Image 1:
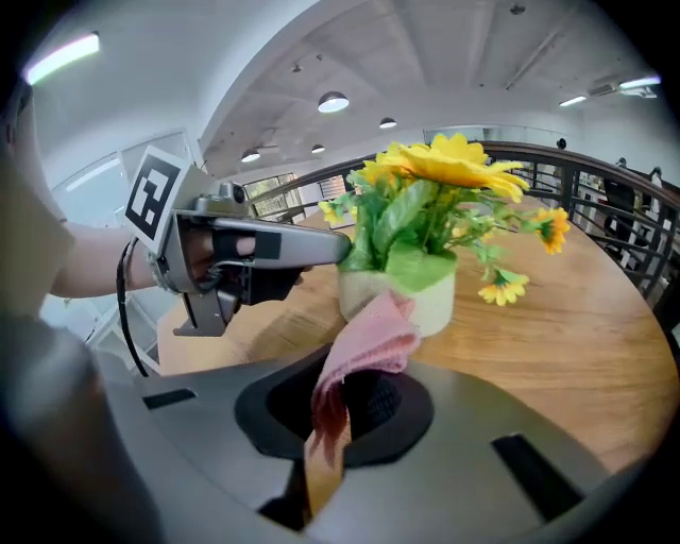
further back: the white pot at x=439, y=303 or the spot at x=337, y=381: white pot at x=439, y=303
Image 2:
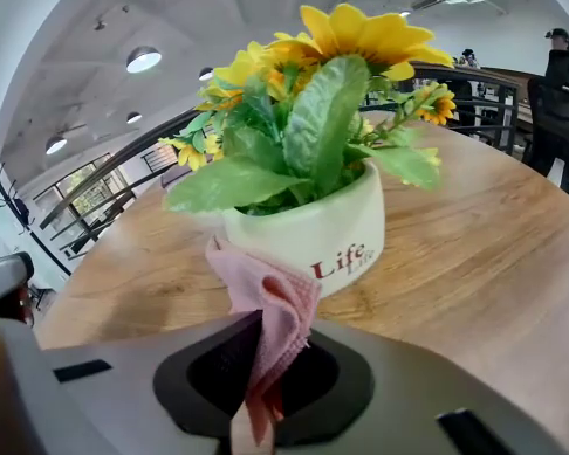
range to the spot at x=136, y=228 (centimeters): 30.7
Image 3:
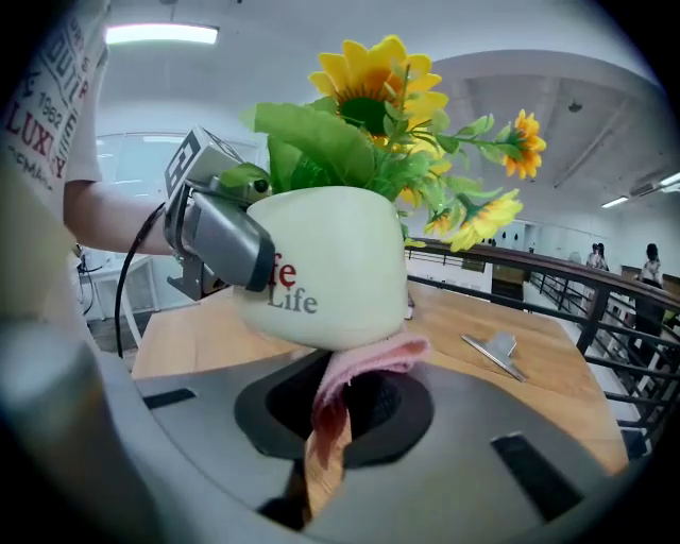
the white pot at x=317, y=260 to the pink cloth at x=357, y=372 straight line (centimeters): 5.8
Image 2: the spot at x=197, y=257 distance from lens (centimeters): 19.5
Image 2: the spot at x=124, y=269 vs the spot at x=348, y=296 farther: spot at x=124, y=269
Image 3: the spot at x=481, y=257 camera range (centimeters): 60.5
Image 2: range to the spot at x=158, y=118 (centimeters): 415.1
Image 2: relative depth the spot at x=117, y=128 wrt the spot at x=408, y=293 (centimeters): 328.2
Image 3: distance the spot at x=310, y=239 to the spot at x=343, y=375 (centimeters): 6.9
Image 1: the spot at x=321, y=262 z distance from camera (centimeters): 12.5
